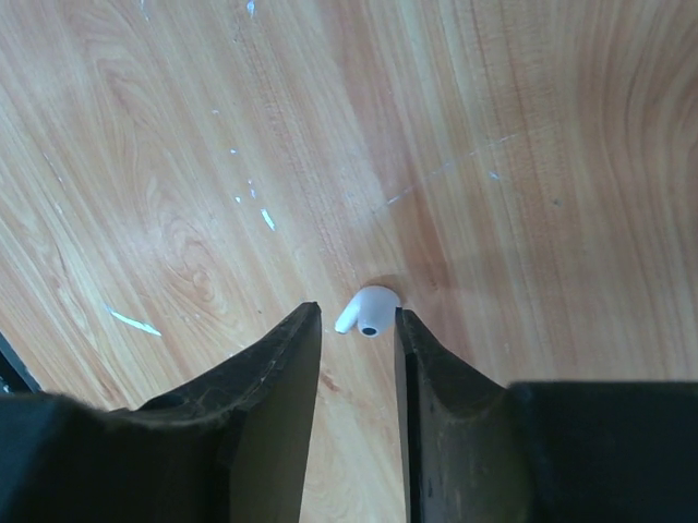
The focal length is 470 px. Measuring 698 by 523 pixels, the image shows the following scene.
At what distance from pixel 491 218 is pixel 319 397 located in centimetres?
11.7

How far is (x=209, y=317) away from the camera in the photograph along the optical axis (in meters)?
0.214

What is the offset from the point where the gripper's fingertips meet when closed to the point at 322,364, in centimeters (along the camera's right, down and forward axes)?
(-1.4, 2.7, 5.3)

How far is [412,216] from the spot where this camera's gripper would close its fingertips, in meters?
0.038

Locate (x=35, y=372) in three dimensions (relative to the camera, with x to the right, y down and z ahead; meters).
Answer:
(-0.190, 0.067, 0.293)

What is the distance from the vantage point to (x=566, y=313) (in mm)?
151

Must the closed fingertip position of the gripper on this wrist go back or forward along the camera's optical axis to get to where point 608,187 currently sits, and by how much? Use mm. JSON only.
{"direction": "back", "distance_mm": 21}

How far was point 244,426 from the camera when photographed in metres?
0.066

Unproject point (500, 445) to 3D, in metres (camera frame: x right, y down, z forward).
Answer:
(0.012, 0.015, 0.038)

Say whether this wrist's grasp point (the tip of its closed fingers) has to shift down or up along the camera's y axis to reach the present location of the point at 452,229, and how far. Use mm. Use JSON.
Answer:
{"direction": "up", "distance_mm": 28}

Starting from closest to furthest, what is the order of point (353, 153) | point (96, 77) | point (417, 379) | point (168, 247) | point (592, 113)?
1. point (417, 379)
2. point (592, 113)
3. point (353, 153)
4. point (96, 77)
5. point (168, 247)

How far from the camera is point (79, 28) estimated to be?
0.167m

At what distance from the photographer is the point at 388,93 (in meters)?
0.139

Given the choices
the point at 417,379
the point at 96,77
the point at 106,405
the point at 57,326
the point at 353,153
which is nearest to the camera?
the point at 417,379

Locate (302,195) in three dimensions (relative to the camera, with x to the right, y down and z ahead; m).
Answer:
(-0.016, -0.023, 0.166)

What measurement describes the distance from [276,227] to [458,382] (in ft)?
0.363

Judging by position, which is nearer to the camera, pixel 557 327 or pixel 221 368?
pixel 221 368

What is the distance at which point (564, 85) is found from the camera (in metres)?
0.121

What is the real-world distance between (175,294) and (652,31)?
19.9 cm

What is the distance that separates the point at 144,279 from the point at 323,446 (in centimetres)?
11.5

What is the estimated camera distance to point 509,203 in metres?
0.141

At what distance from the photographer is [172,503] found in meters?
0.052

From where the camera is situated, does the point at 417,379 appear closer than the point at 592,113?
Yes

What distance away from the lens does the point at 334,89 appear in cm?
14.4

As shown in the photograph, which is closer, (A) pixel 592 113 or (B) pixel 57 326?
(A) pixel 592 113

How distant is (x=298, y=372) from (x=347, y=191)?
71 millimetres

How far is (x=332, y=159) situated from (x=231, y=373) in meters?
0.086
